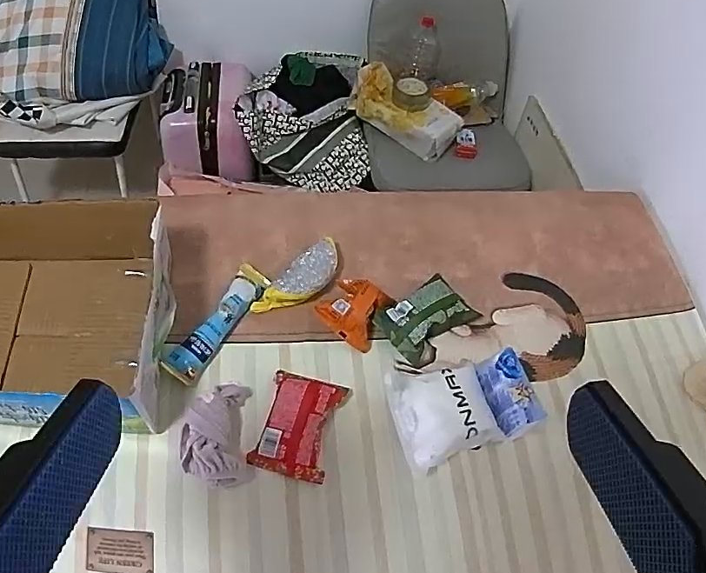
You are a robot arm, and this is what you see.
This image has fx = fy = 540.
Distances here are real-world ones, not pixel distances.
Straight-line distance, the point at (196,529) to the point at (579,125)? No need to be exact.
Around 106 cm, point to point.
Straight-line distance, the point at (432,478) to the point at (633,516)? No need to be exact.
Around 50 cm, point to point.
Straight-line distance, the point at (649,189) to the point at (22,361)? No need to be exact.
Around 101 cm, point to point.
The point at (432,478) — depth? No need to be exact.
It's roughly 56 cm from the lens.
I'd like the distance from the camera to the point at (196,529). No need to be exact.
Somewhere near 49 cm.
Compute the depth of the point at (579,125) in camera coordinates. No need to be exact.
Depth: 107 cm.
